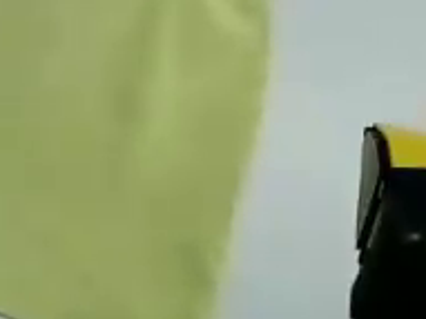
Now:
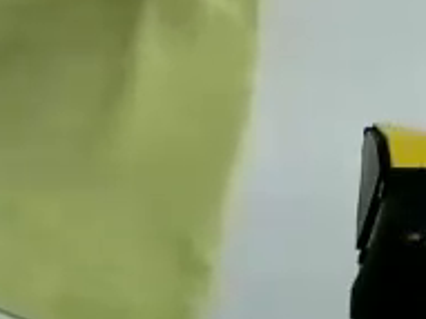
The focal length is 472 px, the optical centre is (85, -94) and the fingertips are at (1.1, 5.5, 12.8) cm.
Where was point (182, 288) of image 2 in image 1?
[187, 297]
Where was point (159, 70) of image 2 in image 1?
[168, 87]
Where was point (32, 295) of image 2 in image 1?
[34, 300]
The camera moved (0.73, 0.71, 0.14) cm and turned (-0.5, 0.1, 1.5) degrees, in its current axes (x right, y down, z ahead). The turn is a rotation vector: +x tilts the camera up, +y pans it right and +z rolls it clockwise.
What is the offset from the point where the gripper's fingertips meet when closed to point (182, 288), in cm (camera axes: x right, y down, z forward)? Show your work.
Match in image 1: (187, 297)
Lens distortion: too large to triangulate
Depth ≈ 13.6 cm
Right of the camera ≈ 3.8 cm
Down from the camera ≈ 14.8 cm
From the fingertips = (right, down, depth) − fingertips = (3.8, 14.8, 13.6) − (1.1, 5.5, 12.8) = (2.7, 9.3, 0.8) cm
Between the fingers? no
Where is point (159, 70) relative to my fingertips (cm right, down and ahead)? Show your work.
Match in image 1: (168, 87)
Lens distortion: too large to triangulate
Depth ≈ 22.0 cm
Right of the camera ≈ 3.6 cm
Down from the camera ≈ 8.0 cm
From the fingertips = (right, down, depth) − fingertips = (3.6, 8.0, 22.0) − (1.1, 5.5, 12.8) = (2.5, 2.5, 9.2) cm
Between the fingers? no
